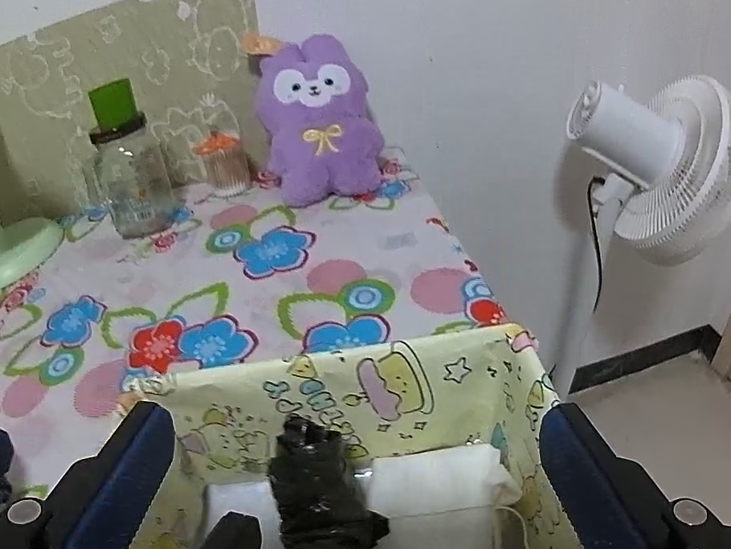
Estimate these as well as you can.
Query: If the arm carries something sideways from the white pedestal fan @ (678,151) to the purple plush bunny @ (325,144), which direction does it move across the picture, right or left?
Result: Left.
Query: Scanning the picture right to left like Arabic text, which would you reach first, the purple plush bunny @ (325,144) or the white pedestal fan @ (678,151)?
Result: The white pedestal fan.
